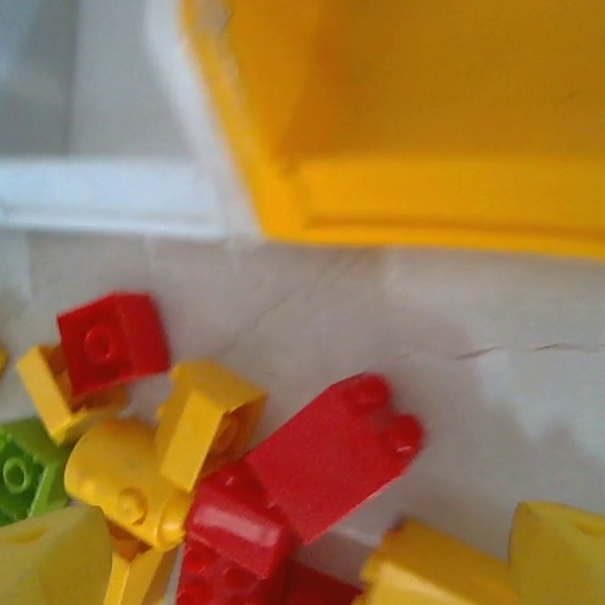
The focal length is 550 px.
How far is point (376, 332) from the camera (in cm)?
18.1
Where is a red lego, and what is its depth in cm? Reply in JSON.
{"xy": [348, 443], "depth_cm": 15.3}
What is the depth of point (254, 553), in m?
0.17
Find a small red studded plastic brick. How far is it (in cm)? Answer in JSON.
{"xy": [231, 520], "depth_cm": 16.9}
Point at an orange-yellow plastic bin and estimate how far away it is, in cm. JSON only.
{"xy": [574, 121], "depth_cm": 15.3}
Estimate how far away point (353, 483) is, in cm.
15.2
